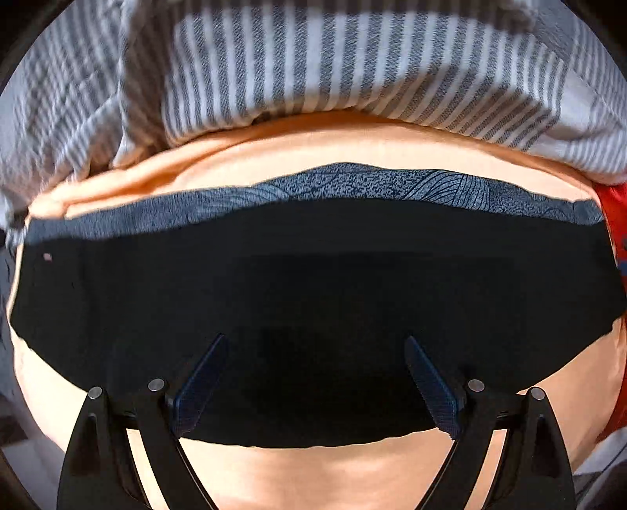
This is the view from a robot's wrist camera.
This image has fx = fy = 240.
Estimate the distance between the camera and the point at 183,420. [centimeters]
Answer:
About 6.0 cm from the camera.
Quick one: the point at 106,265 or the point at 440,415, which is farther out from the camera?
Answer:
The point at 106,265.
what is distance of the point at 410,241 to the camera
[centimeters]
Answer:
15.6 cm.
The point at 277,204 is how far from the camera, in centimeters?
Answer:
Looks like 16.8 cm.
